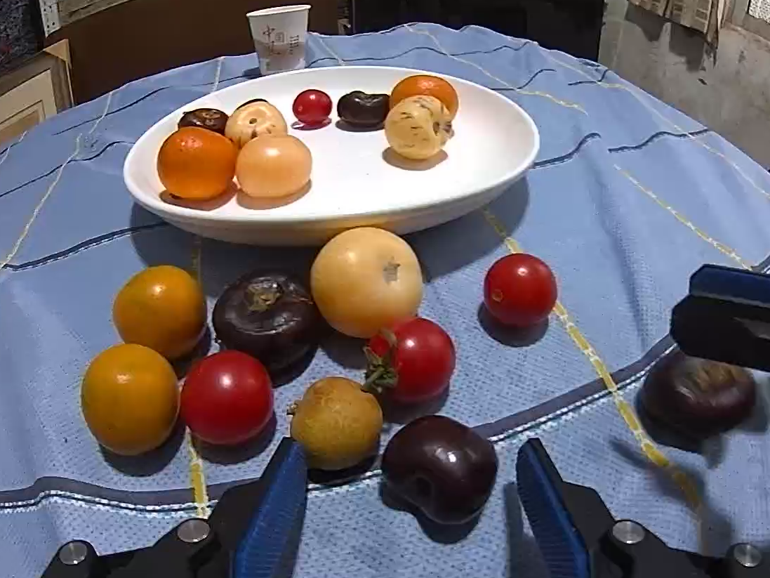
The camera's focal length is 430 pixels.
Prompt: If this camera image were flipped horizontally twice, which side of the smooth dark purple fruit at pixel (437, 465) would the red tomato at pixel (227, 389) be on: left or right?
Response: left

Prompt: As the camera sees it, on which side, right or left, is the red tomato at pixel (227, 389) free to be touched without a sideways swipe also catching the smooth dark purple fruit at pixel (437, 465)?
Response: left

